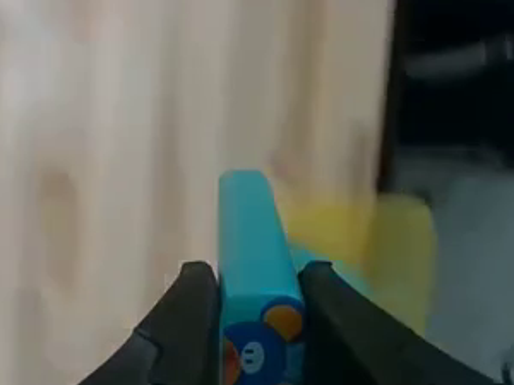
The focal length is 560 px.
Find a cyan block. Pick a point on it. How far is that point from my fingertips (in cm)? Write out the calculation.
Where the fingertips would meet: pixel (261, 287), depth ≈ 11.0 cm
Cyan block: pixel (256, 288), depth ≈ 9.1 cm
Forward = object depth - fingertip depth = 9.1 - 11.0 = -1.9 cm
Right of the fingertips ≈ -0.3 cm
Down from the fingertips ≈ -0.3 cm
Straight-line distance = √(forward² + right² + down²) = √((-1.9)² + (-0.3)² + (-0.3)²) = 1.9 cm
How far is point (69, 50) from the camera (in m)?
0.356
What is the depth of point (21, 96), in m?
0.347
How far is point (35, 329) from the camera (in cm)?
36.5
